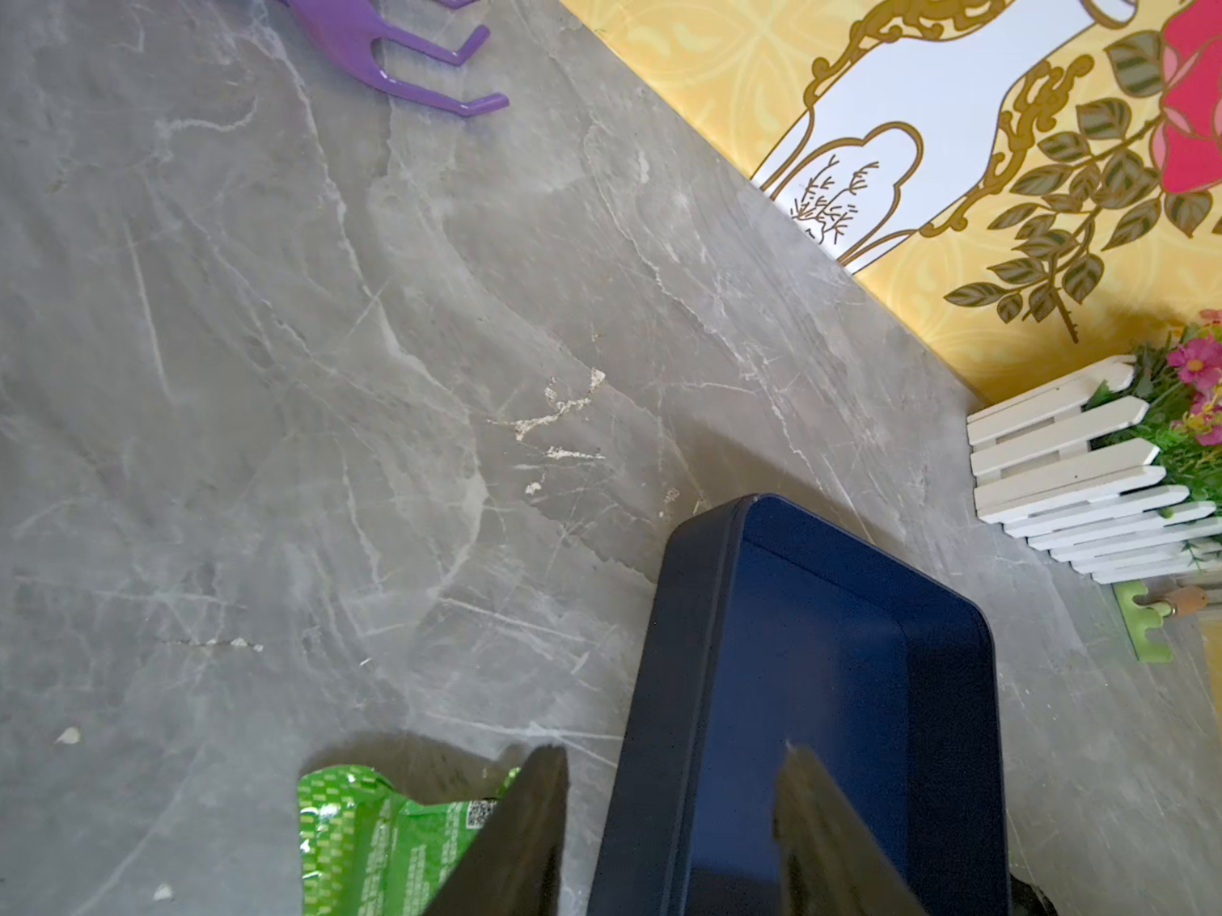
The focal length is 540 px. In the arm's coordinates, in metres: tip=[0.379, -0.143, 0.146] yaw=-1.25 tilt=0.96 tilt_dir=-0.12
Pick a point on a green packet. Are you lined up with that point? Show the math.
Green packet: at (381, 846)
Where the gripper would land if it went straight down: (475, 732)
Offset right in the picture ≈ -0.030 m
Offset up in the picture ≈ -0.029 m
Picture right, in the arm's axes = (cos(yaw), sin(yaw)) = (cos(-1.25), sin(-1.25)) = (0.315, -0.949)
Picture up, in the arm's axes = (-sin(yaw), cos(yaw)) = (0.949, 0.315)
Move = offset right × picture right + offset up × picture up = -0.030 × (0.315, -0.949) + (-0.029) × (0.949, 0.315) = (-0.037, 0.019) m
New position = tip + move = (0.379, -0.143) + (-0.037, 0.019) = (0.342, -0.124) m
Length of the move = √((-0.037)² + 0.019²) = 0.042 m
Lined up (within 0.02 m)? 0.042 ≥ 0.02, so no
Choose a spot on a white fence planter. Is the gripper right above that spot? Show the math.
White fence planter: at (1082, 500)
Where the gripper would land if it went straight down: (475, 732)
Offset right in the picture ≈ 0.405 m
Offset up in the picture ≈ 0.134 m
Picture right, in the arm's axes = (cos(yaw), sin(yaw)) = (cos(-1.25), sin(-1.25)) = (0.315, -0.949)
Picture up, in the arm's axes = (-sin(yaw), cos(yaw)) = (0.949, 0.315)
Move = offset right × picture right + offset up × picture up = 0.405 × (0.315, -0.949) + 0.134 × (0.949, 0.315) = (0.255, -0.342) m
New position = tip + move = (0.379, -0.143) + (0.255, -0.342) = (0.634, -0.485) m
Length of the move = √(0.255² + (-0.342)²) = 0.427 m
Lined up (within 0.02 m)? 0.427 ≥ 0.02, so no
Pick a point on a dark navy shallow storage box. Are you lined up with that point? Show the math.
Dark navy shallow storage box: at (813, 644)
Where the gripper would land if it went straight down: (475, 732)
Offset right in the picture ≈ 0.183 m
Offset up in the picture ≈ 0.036 m
Picture right, in the arm's axes = (cos(yaw), sin(yaw)) = (cos(-1.25), sin(-1.25)) = (0.315, -0.949)
Picture up, in the arm's axes = (-sin(yaw), cos(yaw)) = (0.949, 0.315)
Move = offset right × picture right + offset up × picture up = 0.183 × (0.315, -0.949) + 0.036 × (0.949, 0.315) = (0.092, -0.162) m
New position = tip + move = (0.379, -0.143) + (0.092, -0.162) = (0.471, -0.305) m
Length of the move = √(0.092² + (-0.162)²) = 0.186 m
Lined up (within 0.02 m)? 0.186 ≥ 0.02, so no
